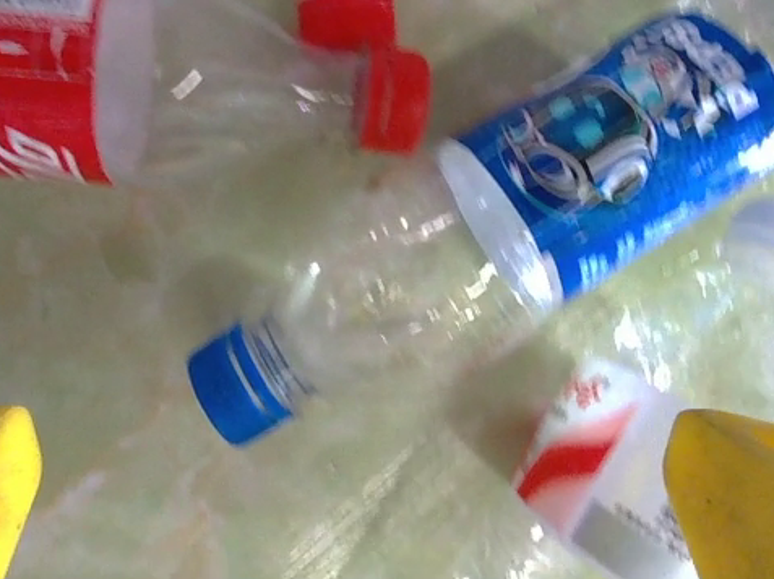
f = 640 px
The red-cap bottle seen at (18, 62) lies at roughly 0.144 m from the camera.
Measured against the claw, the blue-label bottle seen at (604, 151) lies right.
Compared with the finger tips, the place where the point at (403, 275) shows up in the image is higher.
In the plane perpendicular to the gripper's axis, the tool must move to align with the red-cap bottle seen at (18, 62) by 0.076 m to the left and 0.030 m up.
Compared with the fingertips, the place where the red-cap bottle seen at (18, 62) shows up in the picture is higher.
